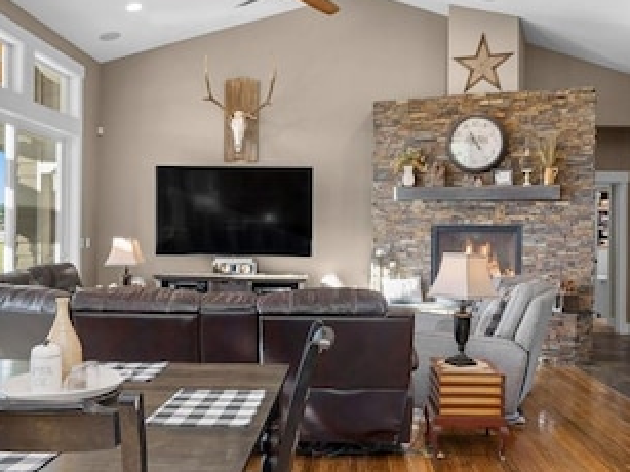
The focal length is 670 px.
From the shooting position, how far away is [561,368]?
6621mm

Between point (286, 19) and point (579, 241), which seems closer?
point (579, 241)

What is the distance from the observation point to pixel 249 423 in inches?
74.2

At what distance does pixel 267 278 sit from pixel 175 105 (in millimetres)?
2482

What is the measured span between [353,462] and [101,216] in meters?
5.67

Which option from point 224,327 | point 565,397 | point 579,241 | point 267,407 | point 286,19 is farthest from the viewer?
point 286,19

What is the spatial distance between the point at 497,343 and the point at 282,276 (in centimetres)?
385

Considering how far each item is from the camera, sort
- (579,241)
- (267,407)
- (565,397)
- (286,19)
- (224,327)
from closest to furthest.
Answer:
(267,407) → (224,327) → (565,397) → (579,241) → (286,19)

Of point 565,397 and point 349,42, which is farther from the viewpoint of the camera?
point 349,42

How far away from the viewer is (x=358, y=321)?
383 centimetres

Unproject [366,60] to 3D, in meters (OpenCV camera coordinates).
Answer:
(0.64, -2.15, 8.19)

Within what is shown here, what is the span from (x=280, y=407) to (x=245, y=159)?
20.2 ft

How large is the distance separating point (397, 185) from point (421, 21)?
215cm

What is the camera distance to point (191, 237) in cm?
825

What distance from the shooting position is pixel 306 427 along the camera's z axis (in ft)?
12.9

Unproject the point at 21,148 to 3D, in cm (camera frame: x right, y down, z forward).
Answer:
(-284, -85, 674)

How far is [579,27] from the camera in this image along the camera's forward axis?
279 inches

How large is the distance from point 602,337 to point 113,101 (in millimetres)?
6811

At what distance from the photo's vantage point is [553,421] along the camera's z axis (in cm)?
473

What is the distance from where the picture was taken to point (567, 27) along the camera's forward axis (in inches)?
284

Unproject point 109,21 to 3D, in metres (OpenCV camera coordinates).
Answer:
(-2.17, -2.29, 7.30)

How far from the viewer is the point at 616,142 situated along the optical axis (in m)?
8.57

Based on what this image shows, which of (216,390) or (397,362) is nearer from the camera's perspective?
(216,390)
